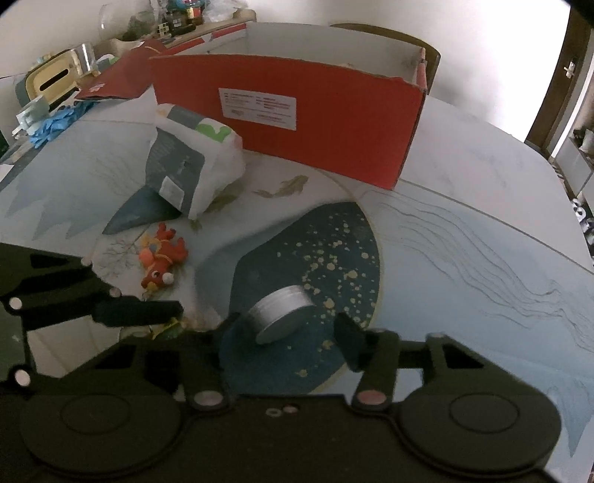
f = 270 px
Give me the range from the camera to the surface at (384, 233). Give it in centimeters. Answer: 21.7 centimeters
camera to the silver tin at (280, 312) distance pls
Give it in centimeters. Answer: 13.2 centimeters
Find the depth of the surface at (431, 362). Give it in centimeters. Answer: 7.1 centimeters
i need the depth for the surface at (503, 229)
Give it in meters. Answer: 0.224 meters
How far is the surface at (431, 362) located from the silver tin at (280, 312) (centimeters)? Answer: 7.7 centimeters
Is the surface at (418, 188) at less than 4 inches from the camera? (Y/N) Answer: N
